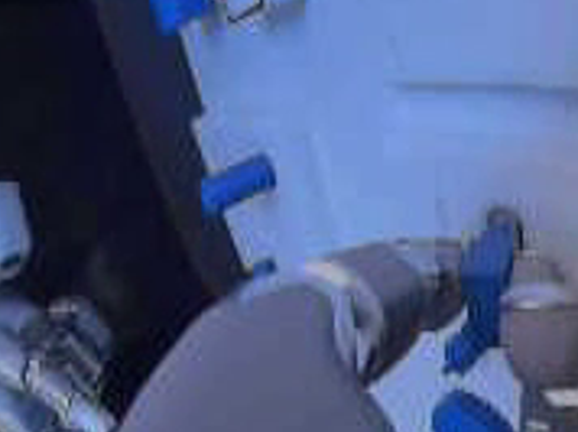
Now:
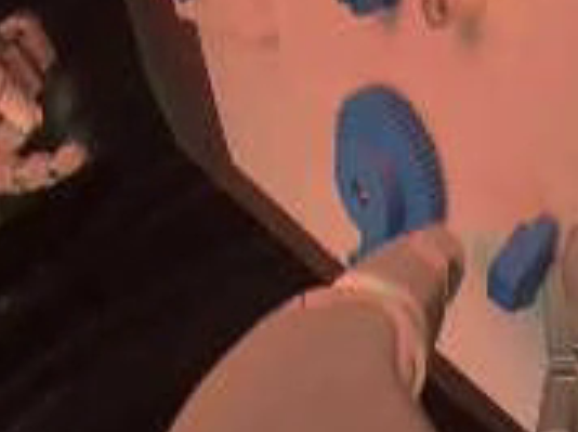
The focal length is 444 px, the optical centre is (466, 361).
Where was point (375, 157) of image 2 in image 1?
out of view
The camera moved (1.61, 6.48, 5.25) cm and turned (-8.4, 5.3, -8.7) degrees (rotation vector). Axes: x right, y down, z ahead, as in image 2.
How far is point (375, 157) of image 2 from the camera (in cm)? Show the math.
Match in image 1: out of view, so can't triangulate
Estimated depth: about 15.7 cm
